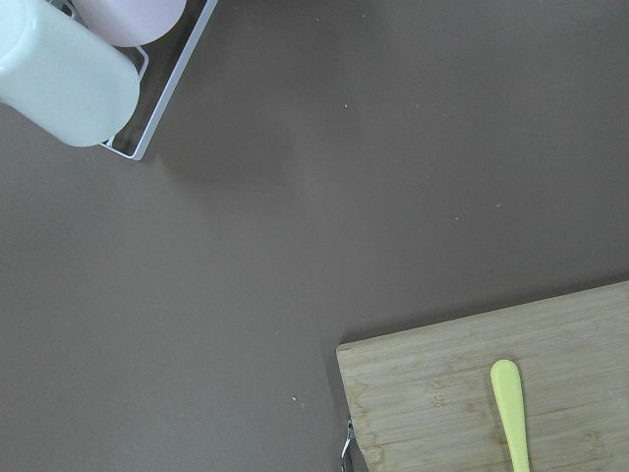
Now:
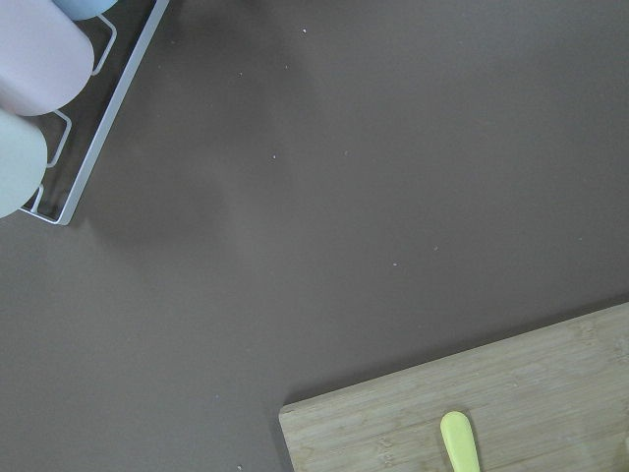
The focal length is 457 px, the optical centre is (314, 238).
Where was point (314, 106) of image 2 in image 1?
[388, 57]
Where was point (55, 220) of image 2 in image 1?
[129, 155]
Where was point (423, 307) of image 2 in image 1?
[480, 261]
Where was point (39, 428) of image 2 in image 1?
[108, 350]
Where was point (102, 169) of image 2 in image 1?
[176, 108]
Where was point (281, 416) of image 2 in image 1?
[339, 353]
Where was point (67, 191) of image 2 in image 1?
[141, 127]
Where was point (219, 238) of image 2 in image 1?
[287, 182]
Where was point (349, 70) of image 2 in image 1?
[426, 22]
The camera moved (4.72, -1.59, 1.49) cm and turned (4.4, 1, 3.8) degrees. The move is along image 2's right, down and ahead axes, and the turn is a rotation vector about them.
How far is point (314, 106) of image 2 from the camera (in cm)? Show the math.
Same point in image 1: (388, 57)
Lens distortion: small
Corrected for the turn = (388, 57) rotated by (-4.4, -1, -3.8) degrees = (367, 93)
Shift in x = 367 - 314 = 53 px
Pixels from centre = 367 - 314 = 53 px
Depth = (focal length × move right - pixels from centre × move ahead) / shift = (457 × 4.72 - 53 × 1.49) / 53 = (2157.04 - 78.97) / 53 = 2078.07 / 53 = 39.2 cm
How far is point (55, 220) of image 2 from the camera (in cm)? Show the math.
Same point in image 1: (129, 155)
Lens distortion: small
Corrected for the turn = (129, 155) rotated by (-4.4, -1, -3.8) degrees = (118, 203)
Shift in x = 118 - 55 = 63 px
Pixels from centre = 118 - 314 = -196 px
Depth = (focal length × move right - pixels from centre × move ahead) / shift = (457 × 4.72 - (-196) × 1.49) / 63 = (2157.04 - (-292.04)) / 63 = 2449.08 / 63 = 38.9 cm
